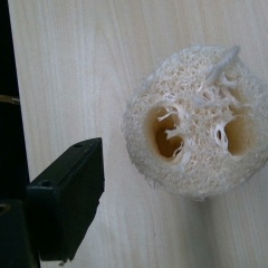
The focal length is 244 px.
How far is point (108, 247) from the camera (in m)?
0.171
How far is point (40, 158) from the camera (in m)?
0.181
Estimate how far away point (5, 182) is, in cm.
27.5
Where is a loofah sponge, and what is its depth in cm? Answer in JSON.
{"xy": [199, 120], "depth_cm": 9.8}
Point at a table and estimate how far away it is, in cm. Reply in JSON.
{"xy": [72, 67], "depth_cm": 18.7}
